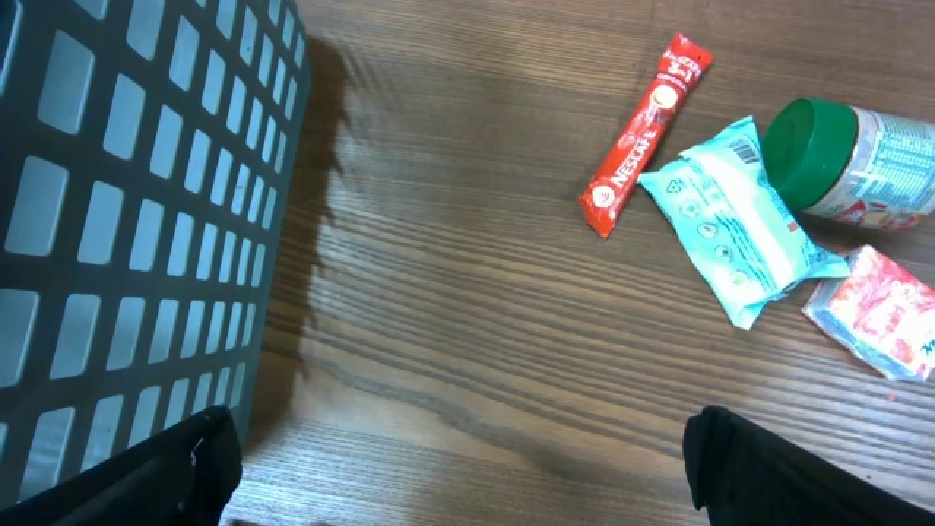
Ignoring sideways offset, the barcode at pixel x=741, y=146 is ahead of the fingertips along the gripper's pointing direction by 23.3 cm.
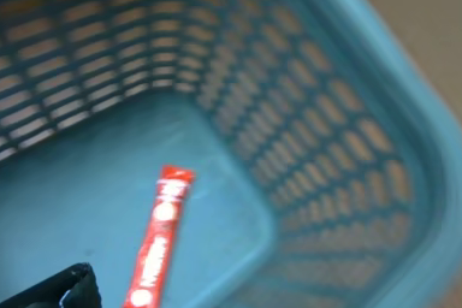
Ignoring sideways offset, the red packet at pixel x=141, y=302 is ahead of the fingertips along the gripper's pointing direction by 19.3 cm.
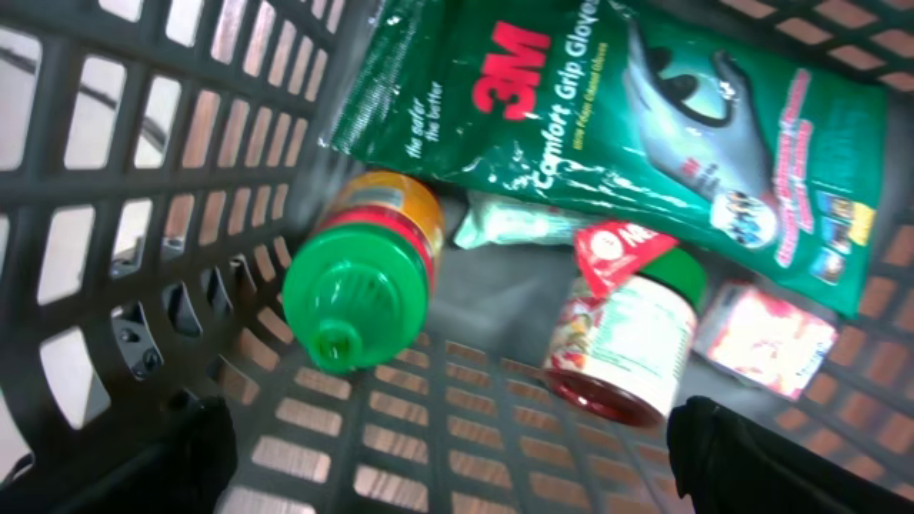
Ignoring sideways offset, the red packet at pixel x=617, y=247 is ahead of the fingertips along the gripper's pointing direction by 12.5 cm.
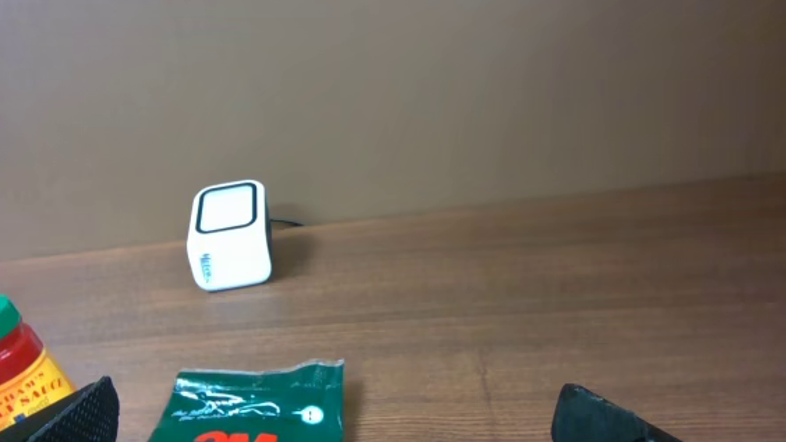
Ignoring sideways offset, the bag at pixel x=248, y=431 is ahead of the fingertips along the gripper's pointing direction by 15.2 cm.
